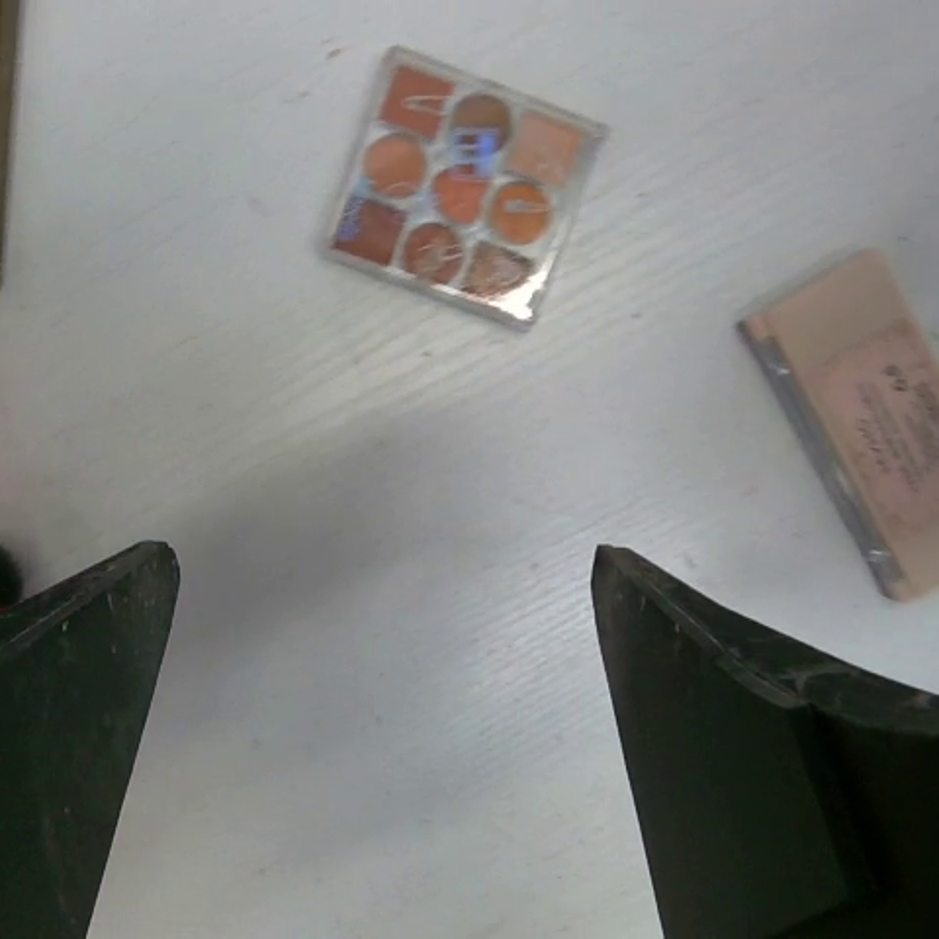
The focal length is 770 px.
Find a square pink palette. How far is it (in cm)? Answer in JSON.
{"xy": [466, 186], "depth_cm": 23.6}
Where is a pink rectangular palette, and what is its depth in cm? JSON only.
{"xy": [883, 421], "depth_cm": 23.7}
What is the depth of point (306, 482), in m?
0.247
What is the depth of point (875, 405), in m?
0.237
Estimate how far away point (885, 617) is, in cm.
25.1
